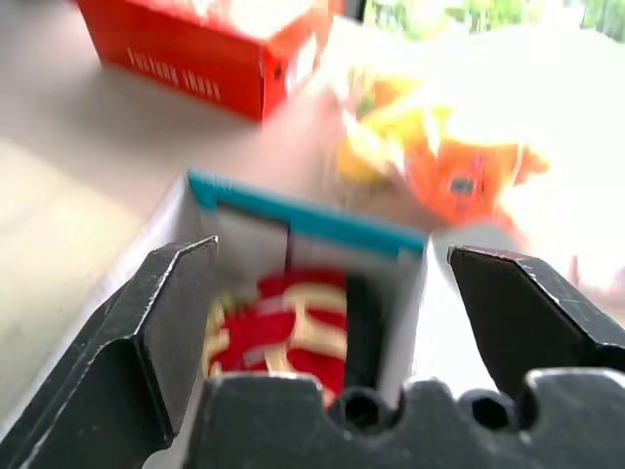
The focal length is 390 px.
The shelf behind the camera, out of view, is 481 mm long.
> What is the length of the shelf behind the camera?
The shelf behind the camera is 481 mm long.
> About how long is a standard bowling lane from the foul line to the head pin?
A standard bowling lane is 60 feet, or about 18.3 metres, from the foul line to the head pin.
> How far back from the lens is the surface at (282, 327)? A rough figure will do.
That's 202 mm.
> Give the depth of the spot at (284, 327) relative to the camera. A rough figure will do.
The camera is 202 mm from the spot at (284, 327).
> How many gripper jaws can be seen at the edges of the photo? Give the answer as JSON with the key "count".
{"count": 2}
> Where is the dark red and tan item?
Inside the open white box
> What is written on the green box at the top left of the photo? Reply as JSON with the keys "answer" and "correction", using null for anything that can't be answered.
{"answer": null, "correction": "The box at the top left is red, not green, and its white lettering is too blurry to read for certain."}
